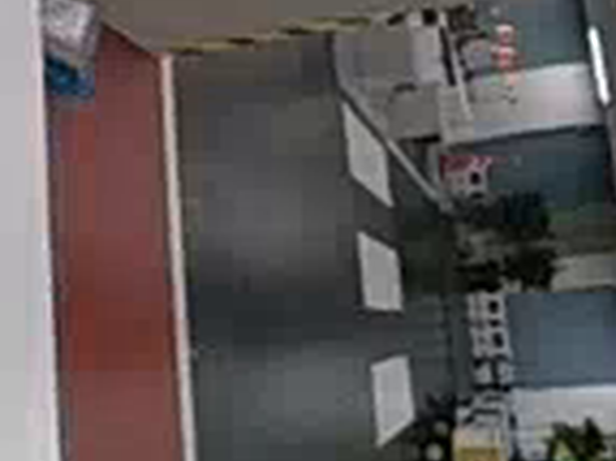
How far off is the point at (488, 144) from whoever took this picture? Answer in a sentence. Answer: The picture puts the point at (488, 144) at a depth of 14.32 m.
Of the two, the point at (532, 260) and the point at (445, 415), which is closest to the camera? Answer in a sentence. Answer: Between the point at (445, 415) and the point at (532, 260), the nearer to the camera turns out to be the point at (445, 415).
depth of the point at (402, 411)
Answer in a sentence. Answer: From the viewpoint of this photo, the point at (402, 411) is 7.54 m away.
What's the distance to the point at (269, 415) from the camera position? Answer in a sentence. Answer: The distance between the camera and the point at (269, 415) comes out to 4.04 m.
